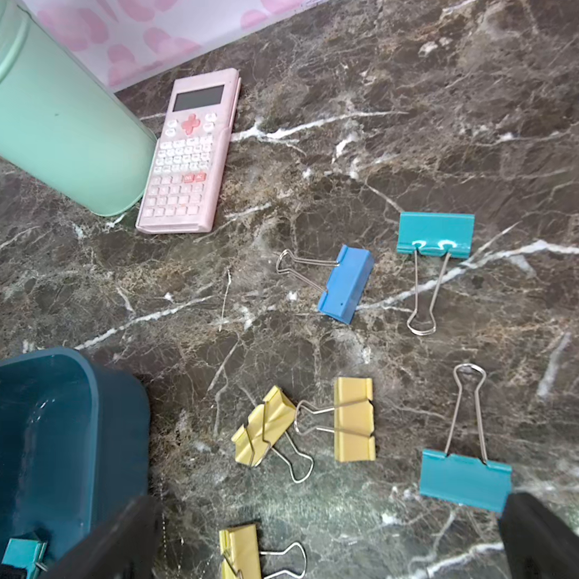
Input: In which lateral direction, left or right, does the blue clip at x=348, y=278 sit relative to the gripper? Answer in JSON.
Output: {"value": "right"}
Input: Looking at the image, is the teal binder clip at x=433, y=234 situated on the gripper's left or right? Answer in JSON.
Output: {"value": "right"}
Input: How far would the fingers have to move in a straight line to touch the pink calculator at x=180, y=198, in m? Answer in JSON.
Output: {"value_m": 0.314}
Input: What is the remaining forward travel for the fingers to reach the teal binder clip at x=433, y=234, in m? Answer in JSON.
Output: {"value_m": 0.187}
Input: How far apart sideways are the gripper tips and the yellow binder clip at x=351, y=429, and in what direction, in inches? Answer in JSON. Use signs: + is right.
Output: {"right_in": 0.6}
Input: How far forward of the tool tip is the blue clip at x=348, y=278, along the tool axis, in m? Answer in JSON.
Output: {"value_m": 0.184}
